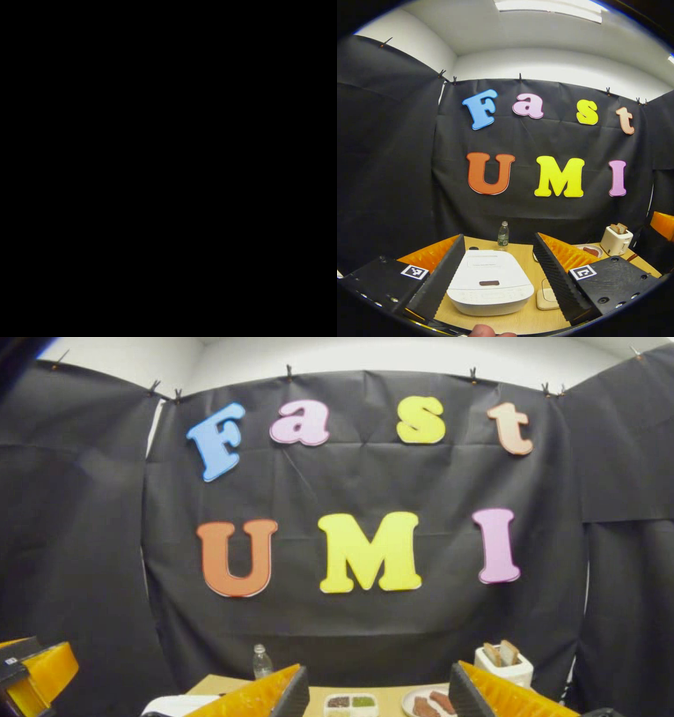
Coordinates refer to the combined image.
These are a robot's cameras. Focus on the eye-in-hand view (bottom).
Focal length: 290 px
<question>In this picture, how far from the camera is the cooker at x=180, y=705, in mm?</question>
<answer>Roughly 423 mm from the viewpoint.</answer>
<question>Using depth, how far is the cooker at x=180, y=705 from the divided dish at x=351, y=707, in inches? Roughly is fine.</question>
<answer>That's roughly 19 in.</answer>
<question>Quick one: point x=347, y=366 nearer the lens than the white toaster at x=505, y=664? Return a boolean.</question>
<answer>False</answer>
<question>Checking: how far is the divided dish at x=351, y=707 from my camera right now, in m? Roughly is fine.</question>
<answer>I'd say 0.67 m.</answer>
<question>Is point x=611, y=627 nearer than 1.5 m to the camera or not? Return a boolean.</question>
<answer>True</answer>
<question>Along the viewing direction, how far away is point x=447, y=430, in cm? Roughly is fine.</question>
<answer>105 cm or so.</answer>
